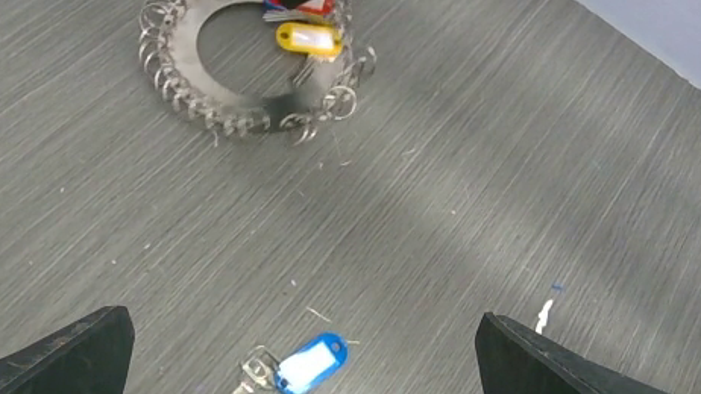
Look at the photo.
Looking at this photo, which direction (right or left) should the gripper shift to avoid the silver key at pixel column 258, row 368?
right
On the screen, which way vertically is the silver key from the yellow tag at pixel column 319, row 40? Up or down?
down
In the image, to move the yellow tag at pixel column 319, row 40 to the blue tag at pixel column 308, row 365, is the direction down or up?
down
